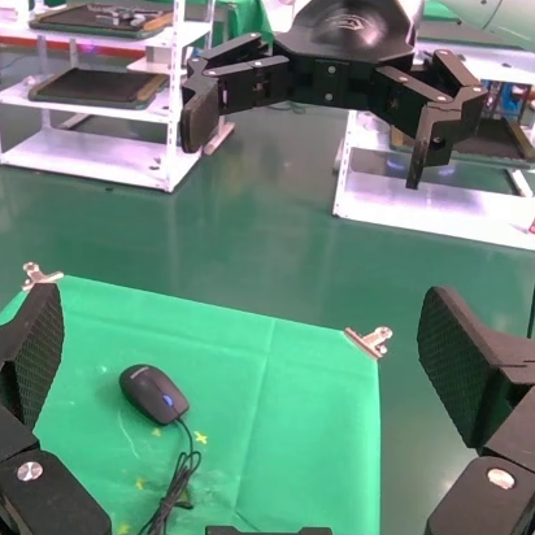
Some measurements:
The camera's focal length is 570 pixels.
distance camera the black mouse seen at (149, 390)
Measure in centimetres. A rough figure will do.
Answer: 69
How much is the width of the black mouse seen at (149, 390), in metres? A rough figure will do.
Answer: 0.05
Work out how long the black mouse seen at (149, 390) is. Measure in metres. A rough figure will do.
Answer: 0.09
